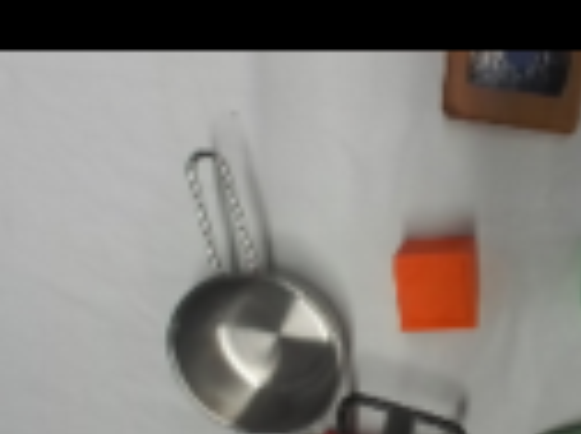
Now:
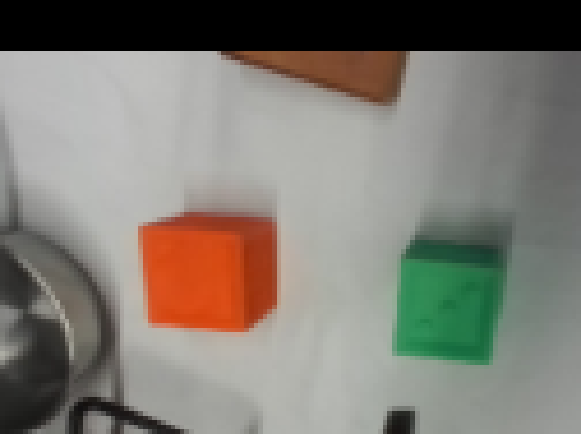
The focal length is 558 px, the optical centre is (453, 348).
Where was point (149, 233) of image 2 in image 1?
[400, 260]
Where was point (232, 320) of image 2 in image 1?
[467, 320]
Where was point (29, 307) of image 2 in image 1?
[283, 330]
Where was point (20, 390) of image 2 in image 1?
[282, 396]
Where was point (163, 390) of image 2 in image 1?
[389, 383]
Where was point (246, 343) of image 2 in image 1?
[455, 338]
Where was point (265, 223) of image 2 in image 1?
[472, 240]
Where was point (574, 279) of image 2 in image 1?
out of view
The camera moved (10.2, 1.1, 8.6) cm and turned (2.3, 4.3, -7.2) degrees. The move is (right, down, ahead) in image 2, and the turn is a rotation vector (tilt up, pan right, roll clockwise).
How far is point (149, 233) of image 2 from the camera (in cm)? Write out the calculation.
Match in image 1: (400, 260)
Lens distortion: small
Without the rotation = (400, 260) rotated by (-2.3, -4.3, 7.2) degrees = (368, 273)
Parallax in x = 368 - 149 = 219 px
Pixels from centre = 368 - 453 = -85 px
Depth = (focal length * move right - pixels from centre * move ahead) / parallax = (558 * 10.2 - (-85) * 8.6) / 219 = (5691.6 - (-731)) / 219 = 6422.6 / 219 = 29.3 cm
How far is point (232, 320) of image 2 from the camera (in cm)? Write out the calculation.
Match in image 1: (467, 320)
Lens distortion: small
Without the rotation = (467, 320) rotated by (-2.3, -4.3, 7.2) degrees = (427, 342)
Parallax in x = 427 - 232 = 195 px
Pixels from centre = 427 - 453 = -26 px
Depth = (focal length * move right - pixels from centre * move ahead) / parallax = (558 * 10.2 - (-26) * 8.6) / 195 = (5691.6 - (-223.6)) / 195 = 5915.2 / 195 = 30.3 cm
